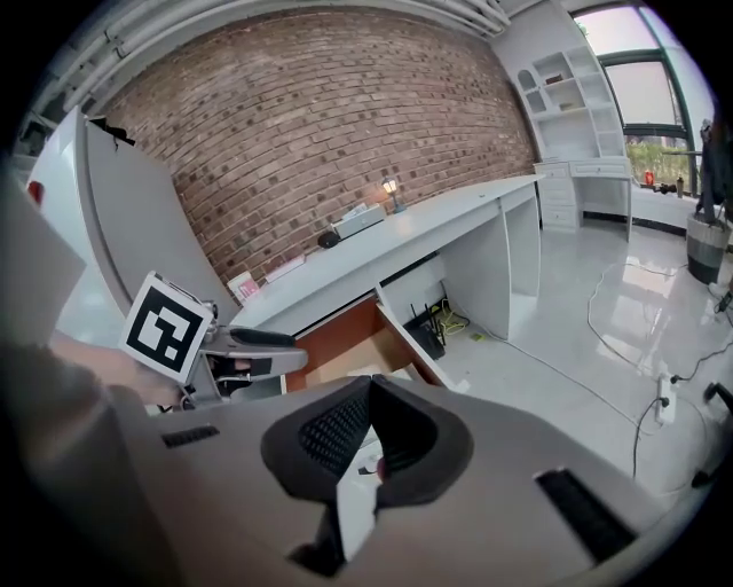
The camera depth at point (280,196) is 692 mm.
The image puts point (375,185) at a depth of 836 mm.
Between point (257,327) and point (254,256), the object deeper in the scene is point (254,256).
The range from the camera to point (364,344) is 477 mm.
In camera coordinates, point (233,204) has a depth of 621 mm.
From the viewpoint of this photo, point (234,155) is 550 mm away.
